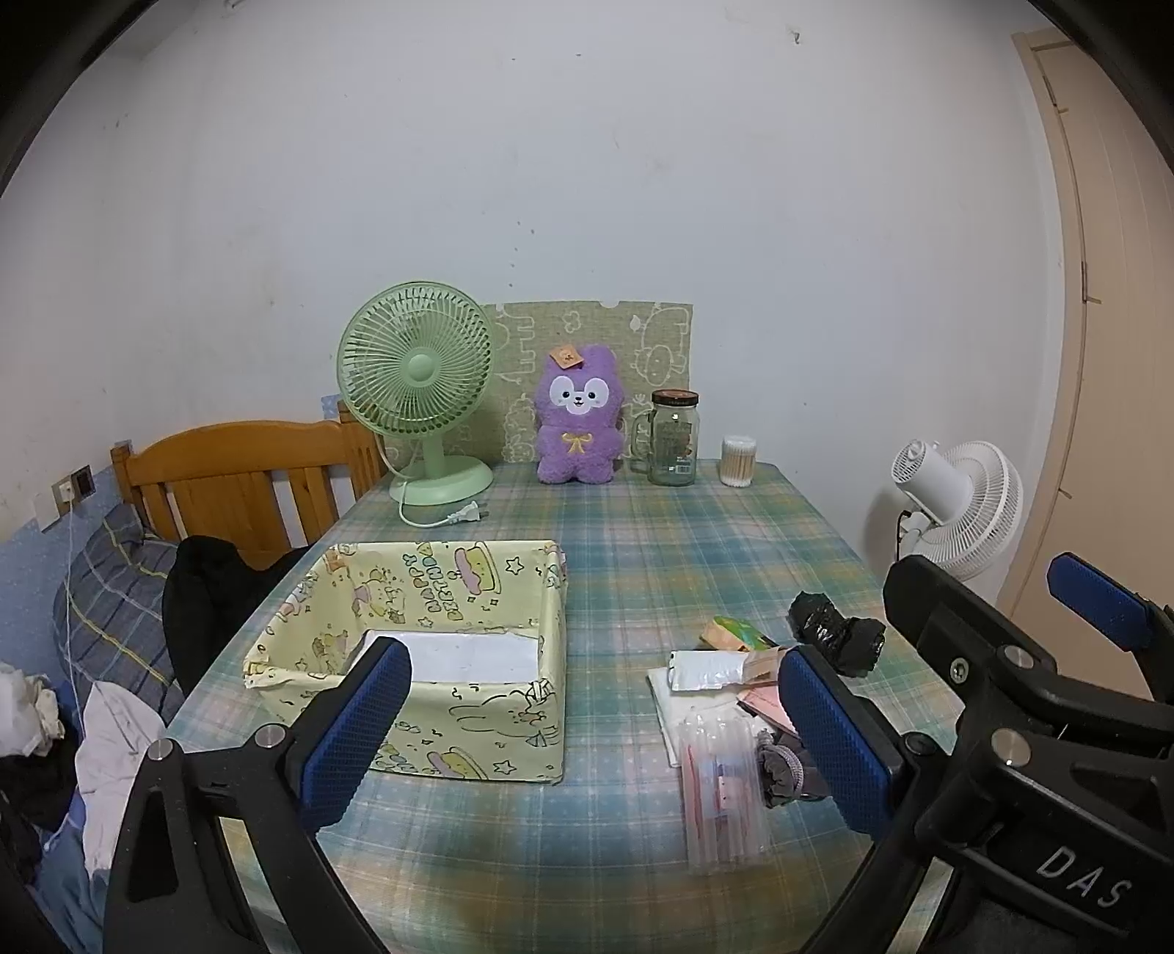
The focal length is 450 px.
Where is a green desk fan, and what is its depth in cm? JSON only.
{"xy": [417, 349], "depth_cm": 52.1}
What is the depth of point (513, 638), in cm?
36.9
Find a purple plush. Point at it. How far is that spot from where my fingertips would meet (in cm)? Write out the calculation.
Where the fingertips would meet: pixel (590, 630), depth ≈ 13.1 cm
Purple plush: pixel (577, 402), depth ≈ 68.1 cm
Forward = object depth − fingertip depth = 68.1 − 13.1 = 55.0 cm
Right of the fingertips ≈ -2.2 cm
Down from the fingertips ≈ -20.5 cm
Total distance = √(forward² + right² + down²) = √(55.0² + (-2.2)² + (-20.5)²) = 58.7 cm
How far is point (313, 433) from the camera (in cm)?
74.5
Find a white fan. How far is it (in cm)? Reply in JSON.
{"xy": [968, 492], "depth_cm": 61.4}
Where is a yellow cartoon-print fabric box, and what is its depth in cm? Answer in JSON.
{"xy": [458, 730], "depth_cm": 22.5}
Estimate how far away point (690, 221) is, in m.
0.629
